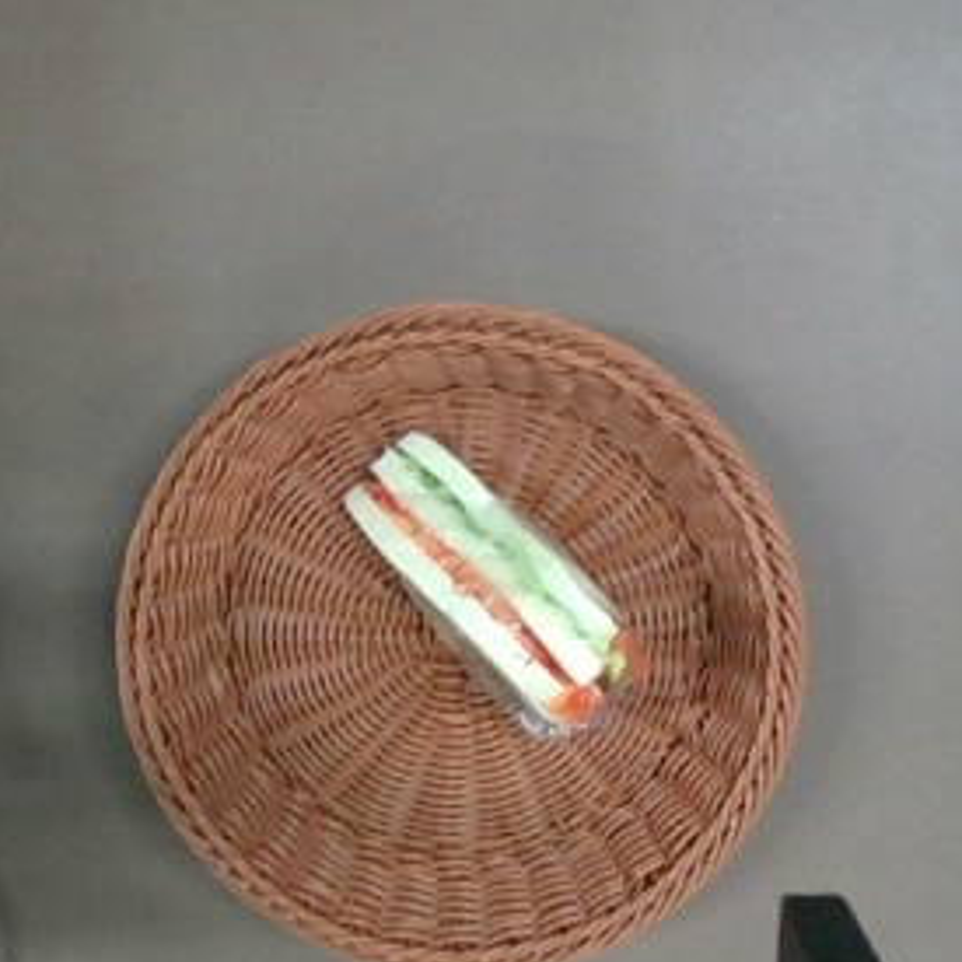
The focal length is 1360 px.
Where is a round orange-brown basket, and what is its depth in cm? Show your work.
Location: (267, 760)
Edge pixels: (117, 640), (806, 640)
Apparent size = 806 − 117 = 689 px
True size ≈ 29.3 cm
Depth = focal length × true size ÷ apparent size = 1360 × 29.3 ÷ 689 = 57.8 cm
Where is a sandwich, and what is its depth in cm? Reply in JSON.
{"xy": [491, 578], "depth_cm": 53.4}
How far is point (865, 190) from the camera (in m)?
0.607
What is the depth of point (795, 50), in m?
0.601
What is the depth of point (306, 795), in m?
0.627
